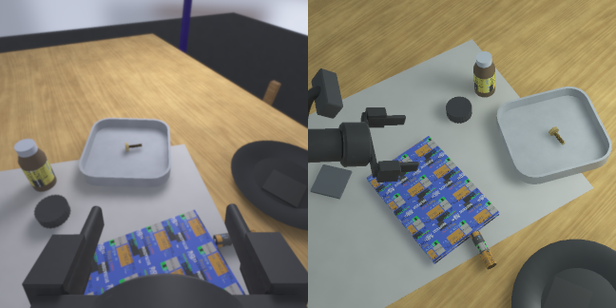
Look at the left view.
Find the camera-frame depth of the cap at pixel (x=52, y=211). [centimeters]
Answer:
I'd estimate 34.3 cm.
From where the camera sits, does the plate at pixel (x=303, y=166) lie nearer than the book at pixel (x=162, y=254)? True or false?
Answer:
False.
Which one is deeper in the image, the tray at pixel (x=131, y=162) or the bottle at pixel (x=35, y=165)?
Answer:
My answer is the tray.
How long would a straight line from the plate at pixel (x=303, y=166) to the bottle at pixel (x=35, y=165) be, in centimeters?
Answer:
Best guess: 51.4 cm.
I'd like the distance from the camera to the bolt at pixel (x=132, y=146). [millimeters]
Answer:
I'd estimate 465 mm.
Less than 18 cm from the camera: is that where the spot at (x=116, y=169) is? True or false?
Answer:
False.
